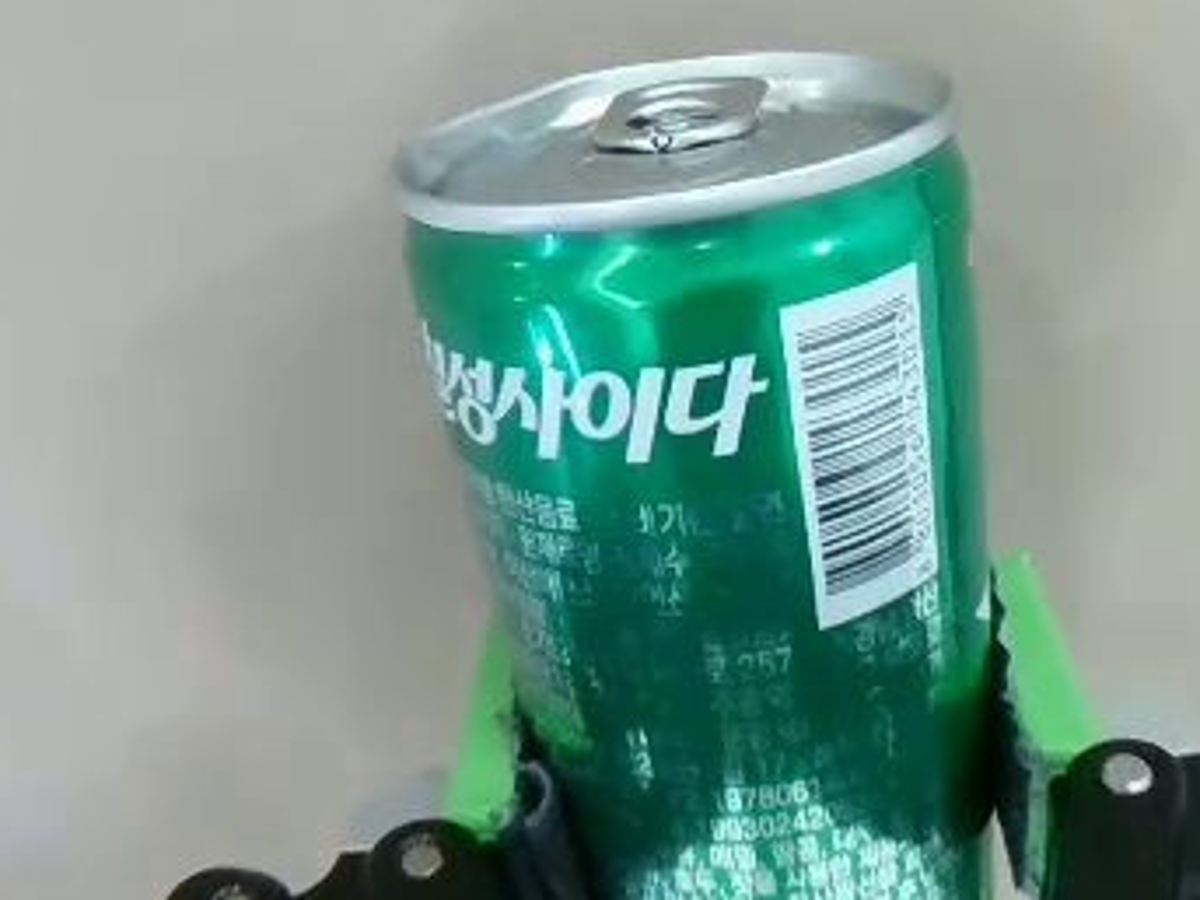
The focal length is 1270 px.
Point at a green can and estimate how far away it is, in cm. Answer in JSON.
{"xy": [694, 267], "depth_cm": 9.6}
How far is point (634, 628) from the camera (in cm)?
10.7
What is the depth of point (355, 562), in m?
0.189
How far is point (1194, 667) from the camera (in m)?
0.219
